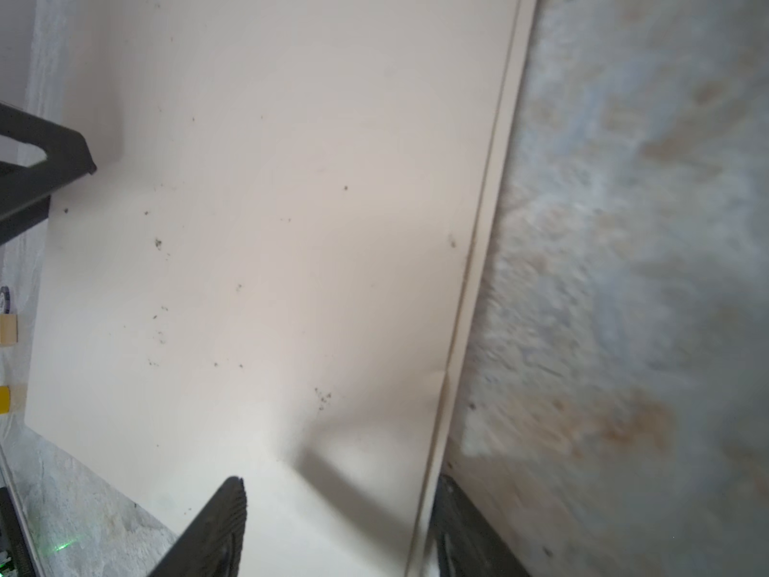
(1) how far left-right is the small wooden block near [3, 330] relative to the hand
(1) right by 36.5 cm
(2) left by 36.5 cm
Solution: (2) left by 36.5 cm
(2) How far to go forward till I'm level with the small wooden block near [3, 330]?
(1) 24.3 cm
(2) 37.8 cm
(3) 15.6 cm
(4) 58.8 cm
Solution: (1) 24.3 cm
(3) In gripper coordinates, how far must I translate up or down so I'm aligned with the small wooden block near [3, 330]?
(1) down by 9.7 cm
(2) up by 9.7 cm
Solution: (1) down by 9.7 cm
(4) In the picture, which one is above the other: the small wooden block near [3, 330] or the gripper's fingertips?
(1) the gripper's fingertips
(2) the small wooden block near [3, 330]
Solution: (2) the small wooden block near [3, 330]
